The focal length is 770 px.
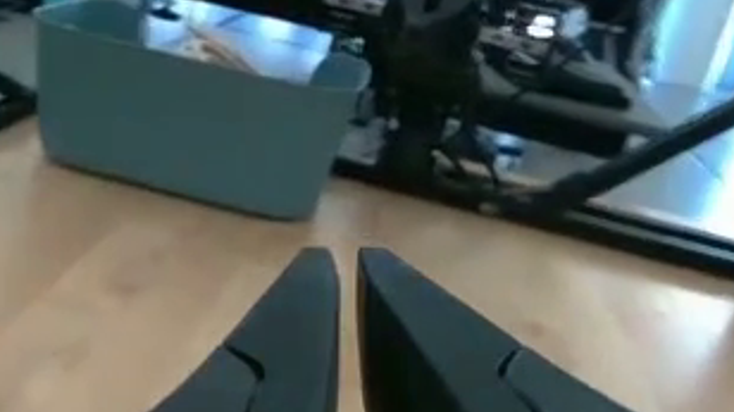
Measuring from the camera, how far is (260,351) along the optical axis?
0.245 feet

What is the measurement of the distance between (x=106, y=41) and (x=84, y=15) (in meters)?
0.145

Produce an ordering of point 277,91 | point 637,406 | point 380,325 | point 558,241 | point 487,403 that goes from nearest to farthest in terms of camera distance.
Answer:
point 487,403, point 380,325, point 637,406, point 277,91, point 558,241

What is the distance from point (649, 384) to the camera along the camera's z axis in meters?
0.540

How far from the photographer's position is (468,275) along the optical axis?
0.632m

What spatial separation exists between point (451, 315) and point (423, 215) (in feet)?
2.139

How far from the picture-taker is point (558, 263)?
70.4 cm

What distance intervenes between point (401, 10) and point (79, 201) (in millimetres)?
283

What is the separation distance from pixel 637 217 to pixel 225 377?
802 mm

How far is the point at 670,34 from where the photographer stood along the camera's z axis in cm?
503.6

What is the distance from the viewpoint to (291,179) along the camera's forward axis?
0.614 metres

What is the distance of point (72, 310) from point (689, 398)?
15.52 inches

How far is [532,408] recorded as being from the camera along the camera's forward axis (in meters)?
0.067

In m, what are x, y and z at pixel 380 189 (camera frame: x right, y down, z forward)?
(0.010, -0.017, 0.770)

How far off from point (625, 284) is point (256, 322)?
0.658 metres

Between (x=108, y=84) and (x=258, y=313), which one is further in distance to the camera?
(x=108, y=84)

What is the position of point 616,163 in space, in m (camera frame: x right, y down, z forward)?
(0.234, -0.043, 0.770)

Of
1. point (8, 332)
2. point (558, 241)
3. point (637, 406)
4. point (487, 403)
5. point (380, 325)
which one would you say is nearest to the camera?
point (487, 403)

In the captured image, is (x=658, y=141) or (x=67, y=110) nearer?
(x=67, y=110)

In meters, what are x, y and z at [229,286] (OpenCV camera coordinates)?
(-0.092, 0.053, 0.512)

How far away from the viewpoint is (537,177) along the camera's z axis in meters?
0.863

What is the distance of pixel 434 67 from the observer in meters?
0.736

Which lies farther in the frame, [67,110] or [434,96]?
[434,96]
